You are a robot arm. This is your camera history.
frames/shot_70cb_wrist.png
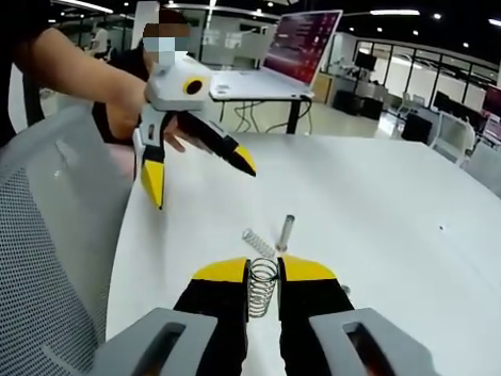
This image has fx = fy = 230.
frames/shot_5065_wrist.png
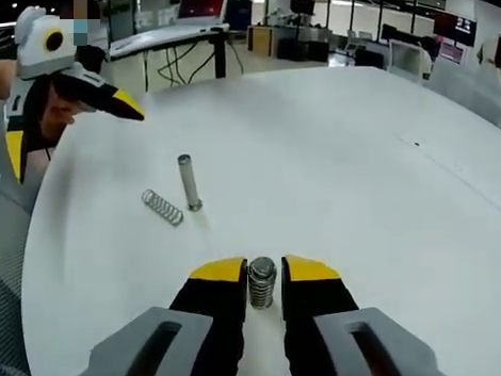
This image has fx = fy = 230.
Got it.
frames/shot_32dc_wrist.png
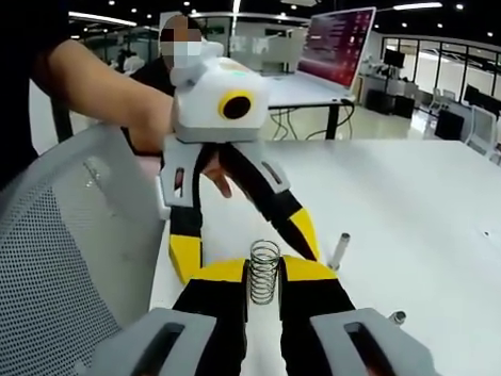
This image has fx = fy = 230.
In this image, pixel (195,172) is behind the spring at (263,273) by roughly 0.06 metres.
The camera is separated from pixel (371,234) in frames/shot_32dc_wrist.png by 0.32 metres.
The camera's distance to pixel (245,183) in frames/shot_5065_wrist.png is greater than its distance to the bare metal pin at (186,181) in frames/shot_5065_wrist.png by 0.05 metres.
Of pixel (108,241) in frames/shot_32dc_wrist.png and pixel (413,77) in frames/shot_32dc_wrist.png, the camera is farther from pixel (413,77) in frames/shot_32dc_wrist.png.
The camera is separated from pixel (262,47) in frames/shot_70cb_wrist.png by 4.99 metres.
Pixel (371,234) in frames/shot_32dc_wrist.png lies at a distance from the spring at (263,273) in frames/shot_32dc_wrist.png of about 0.27 metres.
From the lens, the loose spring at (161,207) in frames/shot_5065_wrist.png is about 0.21 metres away.
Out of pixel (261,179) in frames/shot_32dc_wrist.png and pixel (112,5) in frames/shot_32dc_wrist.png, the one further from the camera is pixel (112,5) in frames/shot_32dc_wrist.png.
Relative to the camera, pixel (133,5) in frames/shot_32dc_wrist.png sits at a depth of 3.65 metres.
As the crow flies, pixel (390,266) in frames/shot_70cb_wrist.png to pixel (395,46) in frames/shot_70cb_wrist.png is 6.45 metres.
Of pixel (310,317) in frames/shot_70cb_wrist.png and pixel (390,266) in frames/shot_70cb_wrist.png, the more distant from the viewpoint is pixel (390,266) in frames/shot_70cb_wrist.png.
